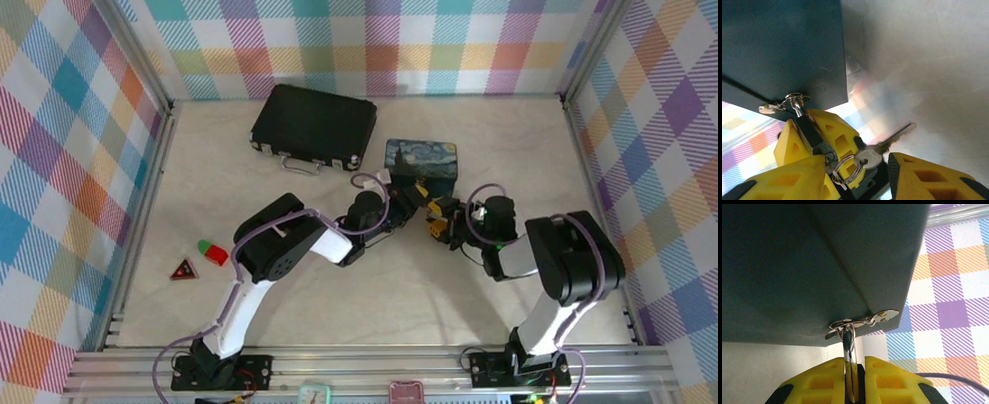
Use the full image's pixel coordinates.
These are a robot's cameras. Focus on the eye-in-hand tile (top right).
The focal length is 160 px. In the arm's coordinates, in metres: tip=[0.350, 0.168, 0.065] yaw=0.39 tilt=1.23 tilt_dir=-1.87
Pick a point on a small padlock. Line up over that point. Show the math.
Small padlock: pixel (810, 127)
Going straight down, the gripper lands at: (930, 116)
Error right in the image ≈ -0.030 m
Error up in the image ≈ 0.000 m
Image right, in the arm's axes = (cos(yaw), sin(yaw)) = (cos(0.39), sin(0.39)) = (0.925, 0.380)
Image up, in the arm's axes = (-sin(yaw), cos(yaw)) = (-0.380, 0.925)
Move = error right × image right + error up × image up = -0.030 × (0.925, 0.380) + 0.000 × (-0.380, 0.925) = (-0.028, -0.011) m
Goal = tip + move = (0.350, 0.168) + (-0.028, -0.011) = (0.322, 0.157) m
Distance to move = √((-0.028)² + (-0.011)²) = 0.030 m
Lined up to begin with (within 0.02 m)? 0.030 ≥ 0.02, so no
